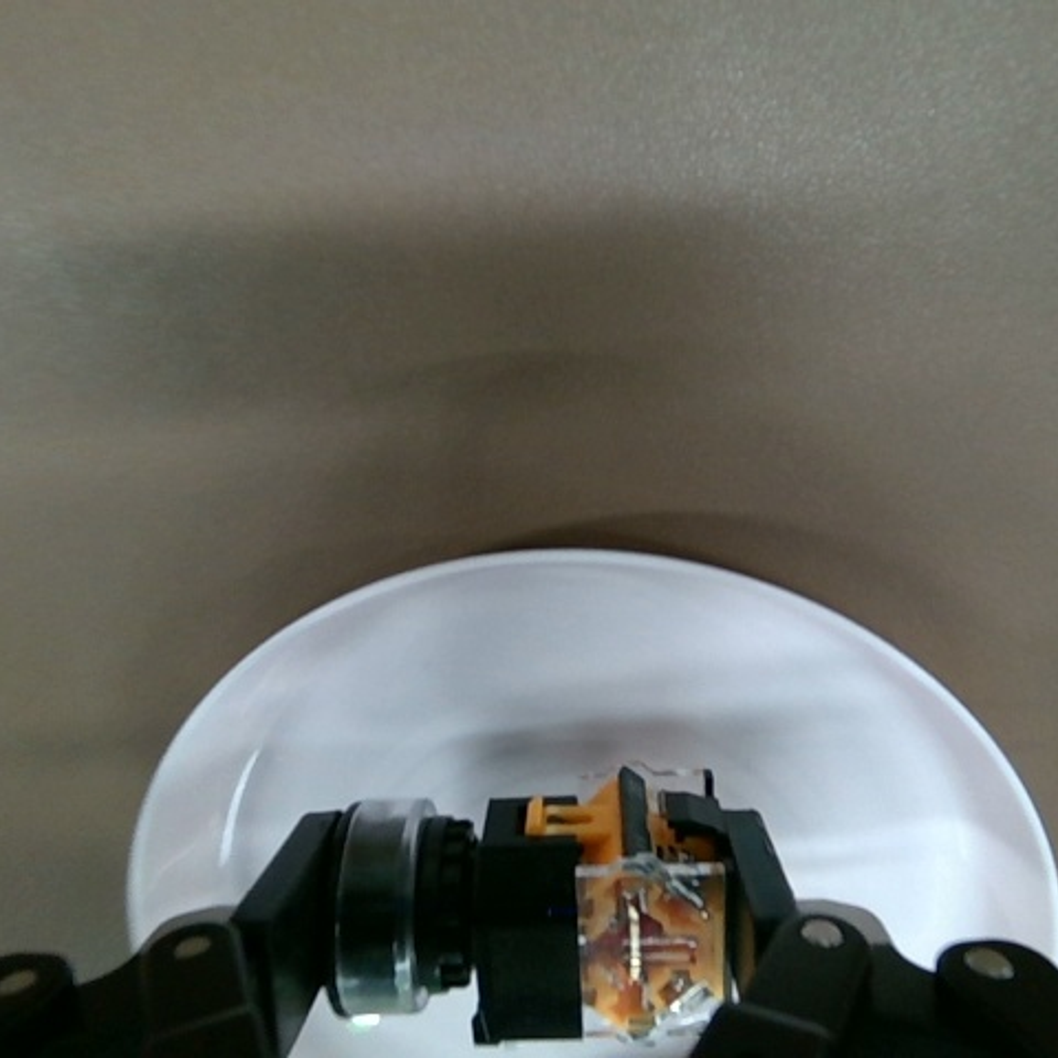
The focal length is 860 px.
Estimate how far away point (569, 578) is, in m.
0.141
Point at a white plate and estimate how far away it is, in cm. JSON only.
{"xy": [472, 682], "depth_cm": 15.1}
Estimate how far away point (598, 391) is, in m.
0.139
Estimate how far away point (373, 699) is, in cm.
15.3
